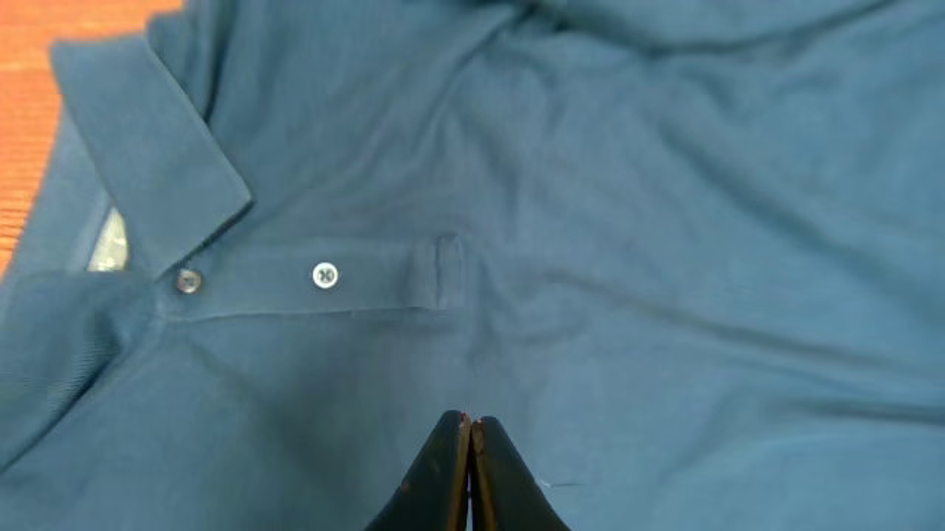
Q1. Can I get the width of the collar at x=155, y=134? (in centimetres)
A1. 5.4 cm

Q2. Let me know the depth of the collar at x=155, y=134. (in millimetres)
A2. 232 mm

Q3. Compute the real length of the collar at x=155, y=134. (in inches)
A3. 4.7 in

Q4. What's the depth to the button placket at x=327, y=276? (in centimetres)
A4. 23.5 cm

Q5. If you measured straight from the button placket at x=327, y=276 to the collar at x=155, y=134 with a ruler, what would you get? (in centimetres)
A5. 10.9 cm

